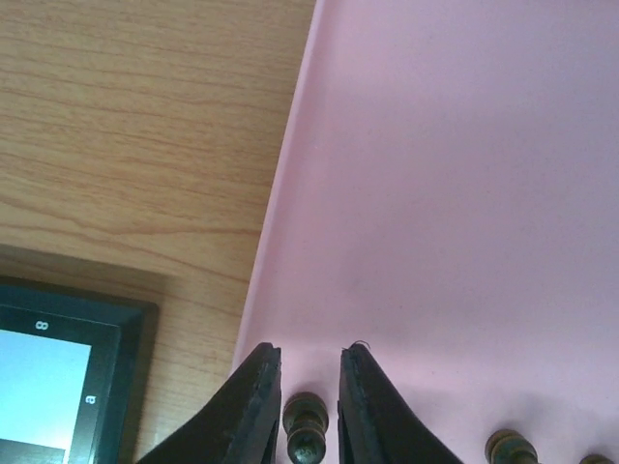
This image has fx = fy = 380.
Lining up with the pink tray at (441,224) — what's the left/right and up/down move for the gripper? Answer in cm. right 4.6 cm / up 1.4 cm
Forward gap along the gripper's axis between gripper tips and the pink tray? Answer in cm. roughly 5.5 cm
